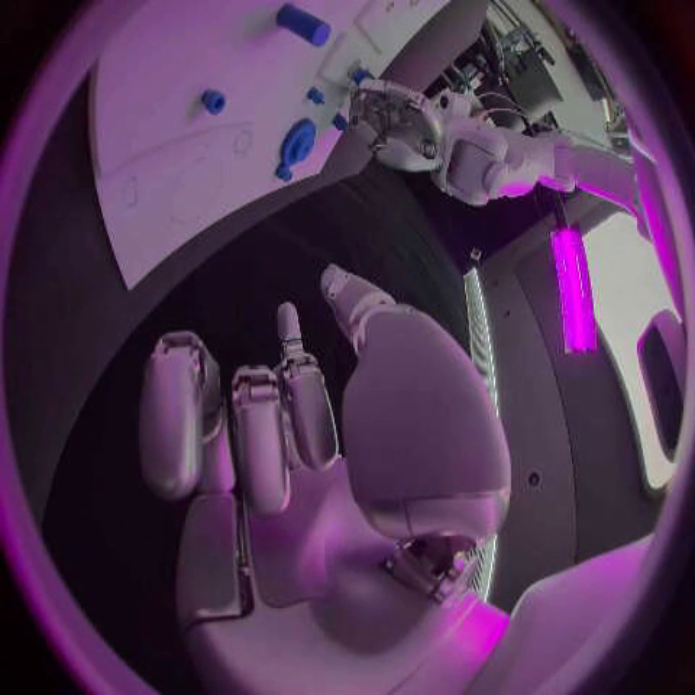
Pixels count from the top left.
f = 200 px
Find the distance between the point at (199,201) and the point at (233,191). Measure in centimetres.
I'd say 5.2 centimetres.
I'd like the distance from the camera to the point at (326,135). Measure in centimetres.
About 25.1 centimetres from the camera.
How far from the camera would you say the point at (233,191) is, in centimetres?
Estimated at 18.5 centimetres.
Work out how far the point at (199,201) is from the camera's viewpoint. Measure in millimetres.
It's roughly 146 millimetres from the lens.
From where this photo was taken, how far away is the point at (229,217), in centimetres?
Approximately 22.4 centimetres.
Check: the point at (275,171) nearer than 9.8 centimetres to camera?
no
